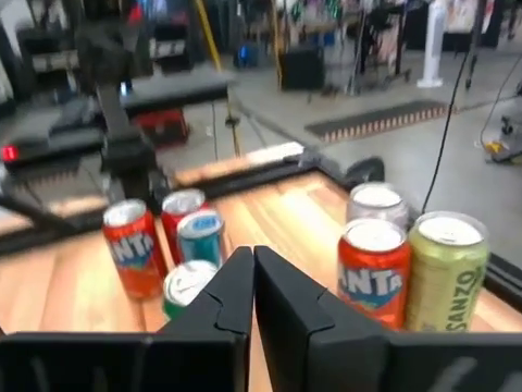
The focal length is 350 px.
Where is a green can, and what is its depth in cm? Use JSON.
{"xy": [444, 284], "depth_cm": 31.3}
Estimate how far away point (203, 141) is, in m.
3.219
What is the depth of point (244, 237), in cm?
56.8
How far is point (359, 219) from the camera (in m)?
0.353
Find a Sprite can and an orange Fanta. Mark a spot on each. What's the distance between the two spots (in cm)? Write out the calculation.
Sprite can: pixel (190, 285), depth ≈ 30.0 cm
Orange Fanta: pixel (372, 285), depth ≈ 31.7 cm
Offset across the image ≈ 16.2 cm
Depth offset = 31.7 - 30.0 = 1.7 cm
Straight-line distance = √(offset across the image² + depth offset²) = √(16.2² + 1.7²) = 16.3 cm
